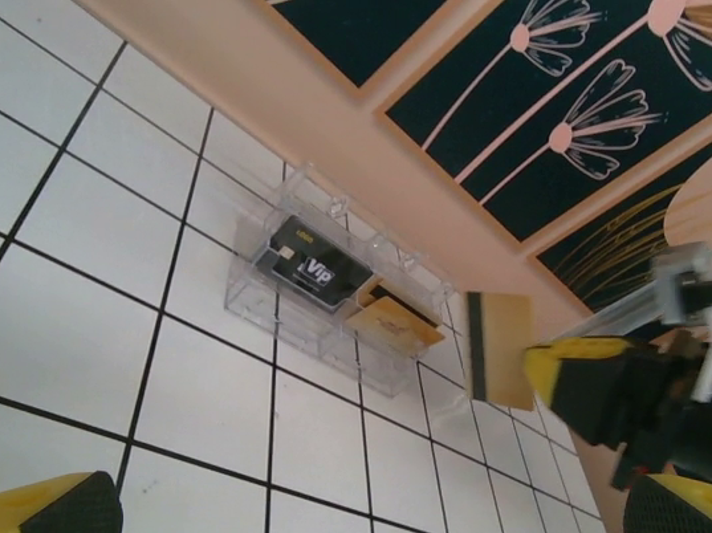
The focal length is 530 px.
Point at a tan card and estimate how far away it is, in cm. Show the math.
Position in the image: (500, 348)
Endpoints: (498, 293), (500, 405)
Size in the image = sqrt((500 - 498)**2 + (405 - 293)**2) = 112 px
Physical size ~ 8.0 cm
Depth = focal length * physical size / size in the image = 530 * 8.0 / 112 = 37.9 cm
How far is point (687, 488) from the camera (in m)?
0.082
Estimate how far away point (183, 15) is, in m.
0.528
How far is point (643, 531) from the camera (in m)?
0.089
